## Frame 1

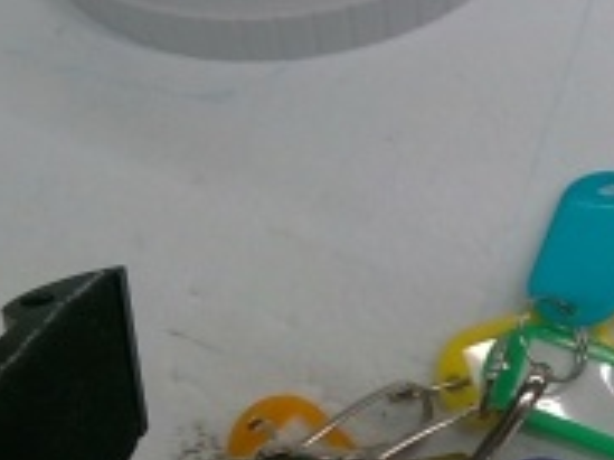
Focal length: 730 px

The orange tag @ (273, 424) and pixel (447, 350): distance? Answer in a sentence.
The vector from the orange tag @ (273, 424) to pixel (447, 350) has a length of 4.0 centimeters.
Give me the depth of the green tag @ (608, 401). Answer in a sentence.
The camera's distance to the green tag @ (608, 401) comes out to 14.0 centimeters.
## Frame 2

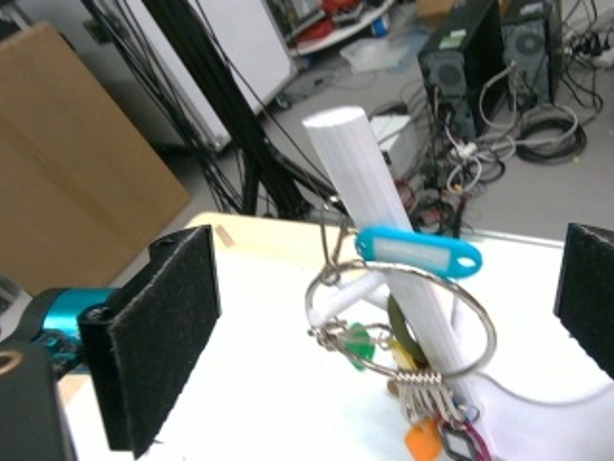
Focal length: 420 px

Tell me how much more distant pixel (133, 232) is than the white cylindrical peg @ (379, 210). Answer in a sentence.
The front-to-back separation from the white cylindrical peg @ (379, 210) back to pixel (133, 232) is 179.2 centimeters.
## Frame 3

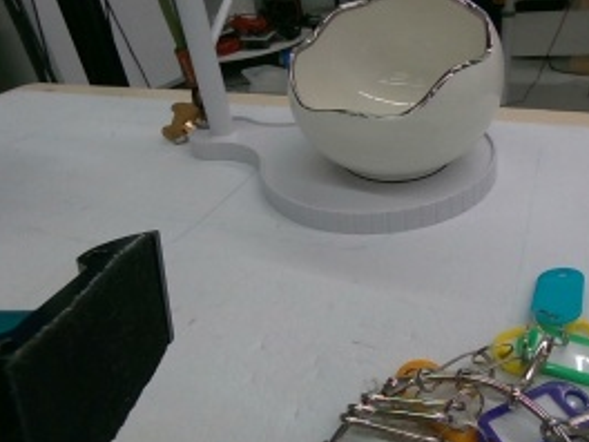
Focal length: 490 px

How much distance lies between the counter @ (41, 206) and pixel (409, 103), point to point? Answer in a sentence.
The real-world distance between the counter @ (41, 206) and pixel (409, 103) is approximately 28.4 centimeters.
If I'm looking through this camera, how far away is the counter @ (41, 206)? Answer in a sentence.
The counter @ (41, 206) lies at roughly 38.6 centimeters from the camera.
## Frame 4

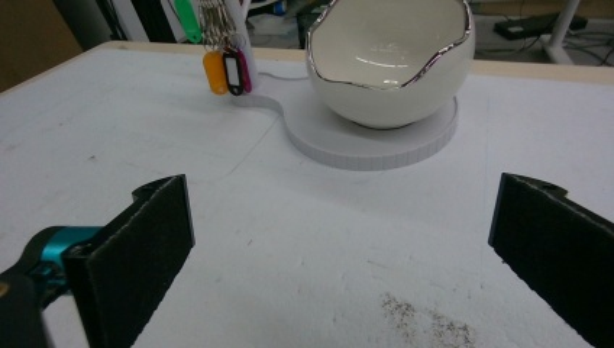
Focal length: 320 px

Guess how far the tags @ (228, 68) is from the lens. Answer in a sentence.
The camera is separated from the tags @ (228, 68) by 32.8 centimeters.
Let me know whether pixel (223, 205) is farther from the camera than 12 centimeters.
yes
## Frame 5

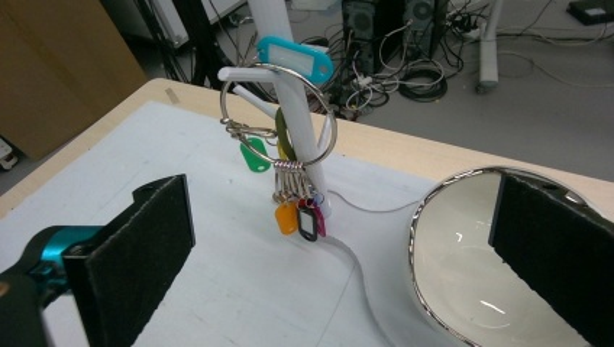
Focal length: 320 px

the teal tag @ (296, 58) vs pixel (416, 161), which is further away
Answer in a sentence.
Of the pair the teal tag @ (296, 58) and pixel (416, 161), the one farther out is pixel (416, 161).
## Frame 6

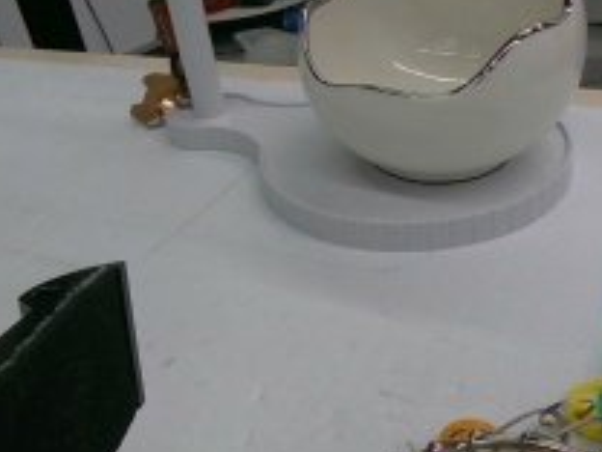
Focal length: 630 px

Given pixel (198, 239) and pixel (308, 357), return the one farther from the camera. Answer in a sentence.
In this photo, of pixel (198, 239) and pixel (308, 357), the more distant one is pixel (198, 239).
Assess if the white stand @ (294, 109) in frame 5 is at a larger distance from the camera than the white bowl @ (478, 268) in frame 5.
no
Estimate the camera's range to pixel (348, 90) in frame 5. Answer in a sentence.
Pixel (348, 90) in frame 5 is at a depth of 150.0 centimeters.
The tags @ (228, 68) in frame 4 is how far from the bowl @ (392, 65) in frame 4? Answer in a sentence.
Measured in 3D, the distance from the bowl @ (392, 65) in frame 4 to the tags @ (228, 68) in frame 4 is 16.6 centimeters.
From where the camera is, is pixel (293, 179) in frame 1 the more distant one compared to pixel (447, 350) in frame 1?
yes
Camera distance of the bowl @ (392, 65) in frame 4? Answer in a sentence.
The camera depth at the bowl @ (392, 65) in frame 4 is 30.0 centimeters.
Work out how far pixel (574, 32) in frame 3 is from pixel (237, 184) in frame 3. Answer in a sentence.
Going straight from pixel (574, 32) in frame 3 to pixel (237, 184) in frame 3 covers 191.9 centimeters.
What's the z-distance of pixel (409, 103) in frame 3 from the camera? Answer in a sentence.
Relative to the camera, pixel (409, 103) in frame 3 sits at a depth of 33.9 centimeters.
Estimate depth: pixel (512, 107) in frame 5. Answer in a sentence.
Seen from the camera, pixel (512, 107) in frame 5 lies at a depth of 128.7 centimeters.
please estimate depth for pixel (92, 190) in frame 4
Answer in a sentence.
The distance from the camera to pixel (92, 190) in frame 4 is 29.2 centimeters.
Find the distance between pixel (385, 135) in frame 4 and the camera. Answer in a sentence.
From the look of it, pixel (385, 135) in frame 4 is 27.2 centimeters from the camera.
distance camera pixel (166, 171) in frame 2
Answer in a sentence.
The camera's distance to pixel (166, 171) in frame 2 comes out to 201.0 centimeters.
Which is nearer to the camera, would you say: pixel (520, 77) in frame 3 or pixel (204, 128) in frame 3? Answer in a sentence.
Of pixel (520, 77) in frame 3 and pixel (204, 128) in frame 3, the lower depth value goes to pixel (204, 128) in frame 3.
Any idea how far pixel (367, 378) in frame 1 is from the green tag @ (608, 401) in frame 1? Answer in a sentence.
From pixel (367, 378) in frame 1 to the green tag @ (608, 401) in frame 1 it is 5.1 centimeters.
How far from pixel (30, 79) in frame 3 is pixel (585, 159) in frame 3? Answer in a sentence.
Pixel (30, 79) in frame 3 lies at a distance from pixel (585, 159) in frame 3 of about 230.6 centimeters.
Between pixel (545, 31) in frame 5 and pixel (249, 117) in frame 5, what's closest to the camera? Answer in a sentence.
Of pixel (545, 31) in frame 5 and pixel (249, 117) in frame 5, the shallower in depth is pixel (249, 117) in frame 5.
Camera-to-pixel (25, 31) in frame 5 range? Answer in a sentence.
The camera's distance to pixel (25, 31) in frame 5 comes out to 139.1 centimeters.
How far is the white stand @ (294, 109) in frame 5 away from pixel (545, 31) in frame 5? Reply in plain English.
Straight-line distance, the white stand @ (294, 109) in frame 5 to pixel (545, 31) in frame 5: 194.2 centimeters.
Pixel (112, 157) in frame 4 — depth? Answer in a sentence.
Pixel (112, 157) in frame 4 appears at a camera distance of 32.6 centimeters.
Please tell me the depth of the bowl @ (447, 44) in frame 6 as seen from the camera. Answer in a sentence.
Measured from the camera, the bowl @ (447, 44) in frame 6 is 33.9 centimeters away.
